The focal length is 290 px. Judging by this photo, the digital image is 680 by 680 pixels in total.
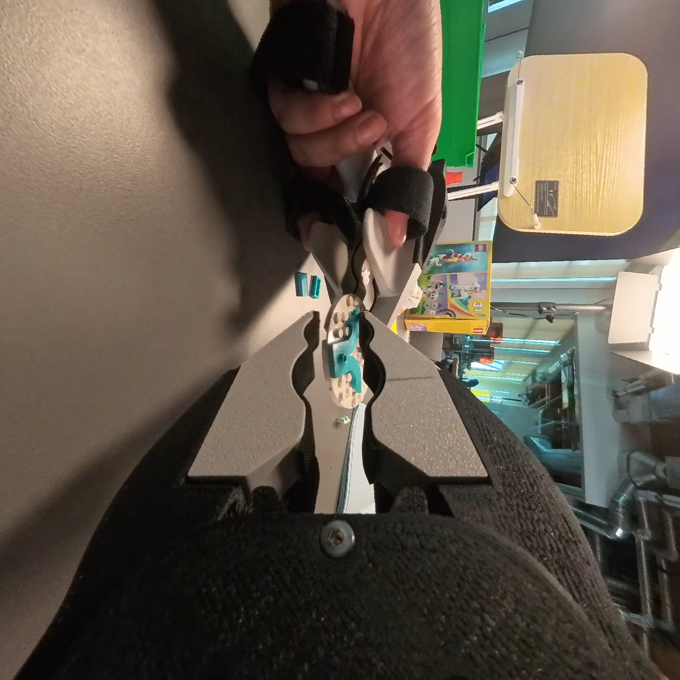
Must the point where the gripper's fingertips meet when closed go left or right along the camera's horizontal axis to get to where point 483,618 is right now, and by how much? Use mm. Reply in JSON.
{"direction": "right", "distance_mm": 21}

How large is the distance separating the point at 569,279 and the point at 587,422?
2219 mm

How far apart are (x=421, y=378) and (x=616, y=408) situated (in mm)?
5595

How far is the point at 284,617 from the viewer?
0.136ft

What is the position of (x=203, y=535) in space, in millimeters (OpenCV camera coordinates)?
(-24, 35, 51)

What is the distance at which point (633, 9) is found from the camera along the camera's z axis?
95.5 centimetres

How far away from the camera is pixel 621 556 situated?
12.509 feet

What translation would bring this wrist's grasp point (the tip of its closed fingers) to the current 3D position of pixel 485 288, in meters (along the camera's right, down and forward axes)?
(0.260, -0.079, 0.357)

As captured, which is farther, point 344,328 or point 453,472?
point 344,328

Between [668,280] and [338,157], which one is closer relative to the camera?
[338,157]

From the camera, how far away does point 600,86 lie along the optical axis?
52.2cm

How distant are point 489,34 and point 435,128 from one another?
3.12 metres

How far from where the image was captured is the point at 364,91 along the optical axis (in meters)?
0.13

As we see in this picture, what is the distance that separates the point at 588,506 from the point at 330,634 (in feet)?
19.93

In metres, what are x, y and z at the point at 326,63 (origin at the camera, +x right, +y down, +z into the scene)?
(-0.005, -0.107, 0.111)

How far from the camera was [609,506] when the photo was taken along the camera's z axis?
12.336 ft

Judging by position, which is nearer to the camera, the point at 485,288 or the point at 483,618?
the point at 483,618

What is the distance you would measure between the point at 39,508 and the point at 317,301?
0.18m

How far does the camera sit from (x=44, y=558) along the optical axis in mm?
83

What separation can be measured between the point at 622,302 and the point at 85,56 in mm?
985

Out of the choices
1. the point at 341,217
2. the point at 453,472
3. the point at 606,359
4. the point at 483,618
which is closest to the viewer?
the point at 483,618

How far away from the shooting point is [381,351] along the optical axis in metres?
0.10

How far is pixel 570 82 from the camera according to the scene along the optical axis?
0.53 metres

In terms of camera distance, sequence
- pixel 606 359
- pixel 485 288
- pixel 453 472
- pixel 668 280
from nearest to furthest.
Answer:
pixel 453 472
pixel 485 288
pixel 668 280
pixel 606 359

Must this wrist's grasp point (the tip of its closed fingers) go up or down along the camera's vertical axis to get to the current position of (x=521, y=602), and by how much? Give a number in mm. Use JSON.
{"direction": "down", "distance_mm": 53}

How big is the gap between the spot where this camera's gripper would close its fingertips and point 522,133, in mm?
630

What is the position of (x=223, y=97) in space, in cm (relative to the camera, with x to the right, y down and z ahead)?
(-5.3, -11.1, 13.0)
